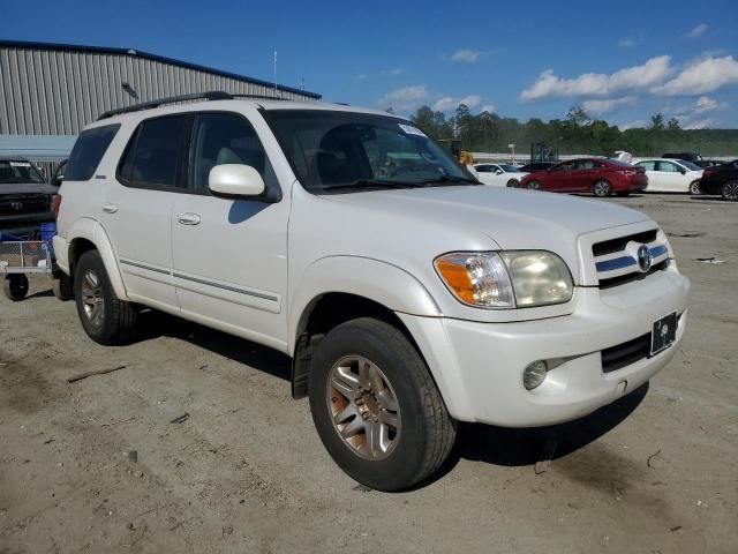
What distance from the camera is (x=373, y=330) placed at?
276 centimetres

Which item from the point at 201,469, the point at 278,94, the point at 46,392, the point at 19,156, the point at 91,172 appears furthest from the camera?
the point at 278,94

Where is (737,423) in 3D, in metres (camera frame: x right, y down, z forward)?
(2.17, 0.86, 3.60)

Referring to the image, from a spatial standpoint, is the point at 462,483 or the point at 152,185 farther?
the point at 152,185

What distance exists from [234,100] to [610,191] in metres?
21.3

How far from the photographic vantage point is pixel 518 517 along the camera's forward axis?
8.96ft

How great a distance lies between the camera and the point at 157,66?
22.5 metres

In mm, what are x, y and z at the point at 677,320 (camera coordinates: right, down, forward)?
(1577, 221, 3129)

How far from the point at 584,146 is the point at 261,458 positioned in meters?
73.0

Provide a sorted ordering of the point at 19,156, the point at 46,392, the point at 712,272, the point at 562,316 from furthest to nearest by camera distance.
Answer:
the point at 19,156 → the point at 712,272 → the point at 46,392 → the point at 562,316

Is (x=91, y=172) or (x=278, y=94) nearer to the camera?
(x=91, y=172)

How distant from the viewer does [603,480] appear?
3016mm

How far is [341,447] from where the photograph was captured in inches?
119

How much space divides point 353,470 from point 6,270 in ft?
17.6

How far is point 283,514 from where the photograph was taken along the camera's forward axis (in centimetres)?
276

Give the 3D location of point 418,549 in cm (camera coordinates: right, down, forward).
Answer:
(20, 112, 251)

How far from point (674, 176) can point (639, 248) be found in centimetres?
2454

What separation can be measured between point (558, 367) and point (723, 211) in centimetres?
1711

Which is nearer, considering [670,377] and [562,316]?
[562,316]

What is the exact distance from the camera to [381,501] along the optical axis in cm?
286

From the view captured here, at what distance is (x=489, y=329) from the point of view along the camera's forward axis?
244 cm

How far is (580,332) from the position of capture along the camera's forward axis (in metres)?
2.51

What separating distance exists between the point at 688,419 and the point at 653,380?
639 mm
